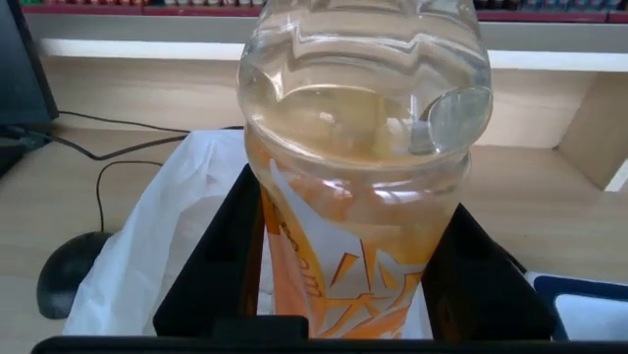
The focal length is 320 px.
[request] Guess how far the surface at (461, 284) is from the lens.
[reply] 2.9 inches
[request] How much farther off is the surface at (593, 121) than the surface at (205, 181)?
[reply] 4.1 inches
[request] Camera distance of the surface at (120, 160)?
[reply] 18.4 inches
